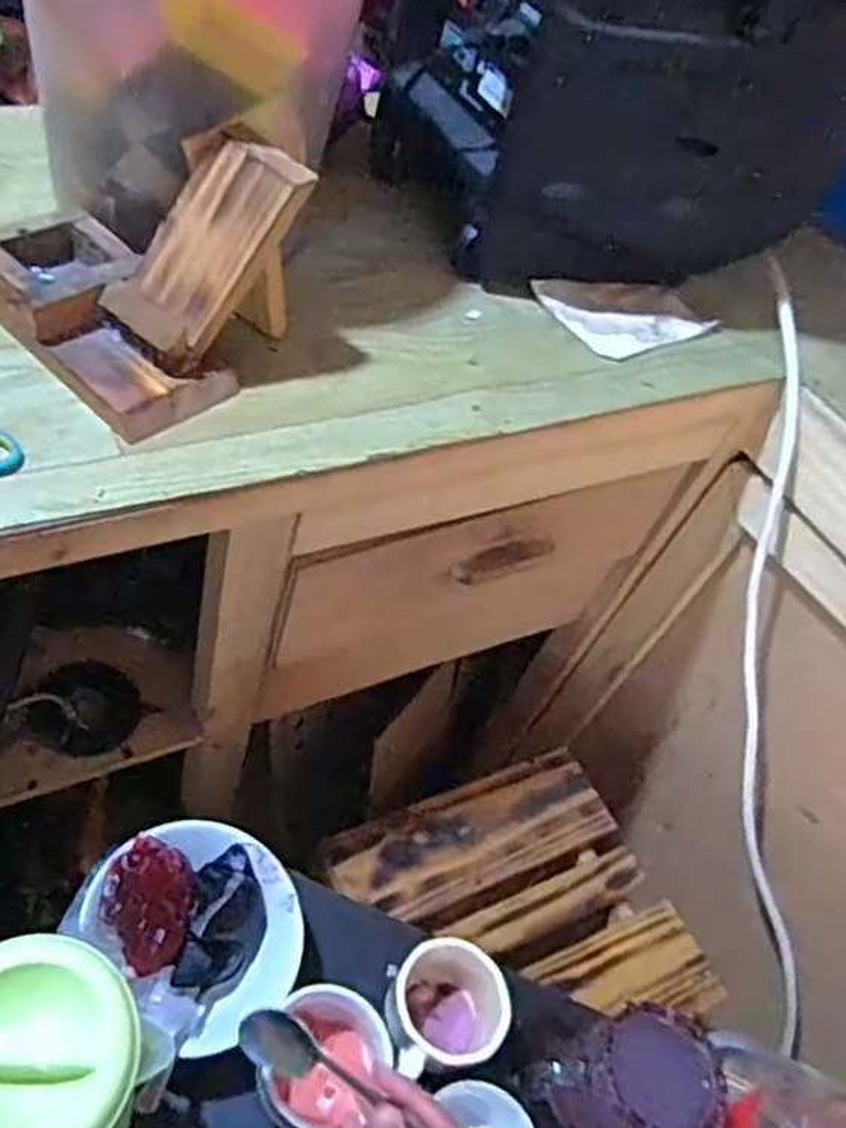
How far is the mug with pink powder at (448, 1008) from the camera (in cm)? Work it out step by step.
Edge pixels: (448, 937), (448, 1071)
True size ≈ 9.6 cm
Size in pixels = 1071 − 937 = 134 px
Focal length ≈ 870 px
Distance from the camera = focal length × true size ÷ size in pixels = 870 × 9.6 ÷ 134 = 62.3 cm
